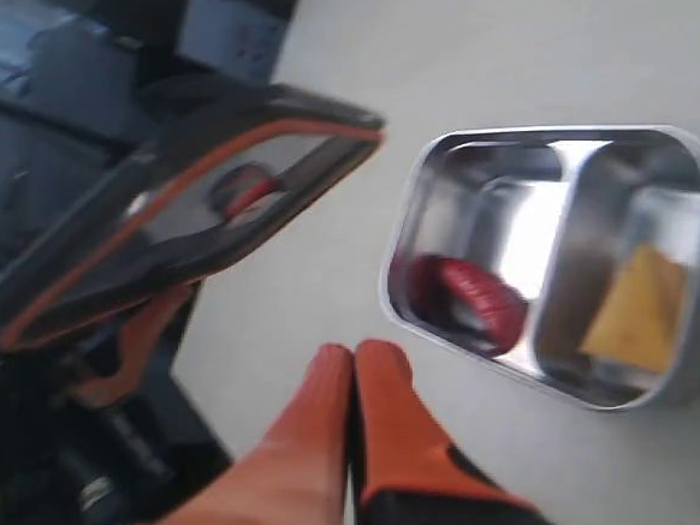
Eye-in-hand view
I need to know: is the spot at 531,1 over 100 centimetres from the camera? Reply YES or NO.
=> NO
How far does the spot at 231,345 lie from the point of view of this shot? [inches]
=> Estimated at 30.9 inches.
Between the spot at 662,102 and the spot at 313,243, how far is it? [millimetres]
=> About 401 millimetres, straight-line.
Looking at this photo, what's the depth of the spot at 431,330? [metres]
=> Approximately 0.419 metres.
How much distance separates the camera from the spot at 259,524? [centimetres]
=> Maybe 6.2 centimetres.
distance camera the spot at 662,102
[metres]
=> Depth: 0.363 metres.
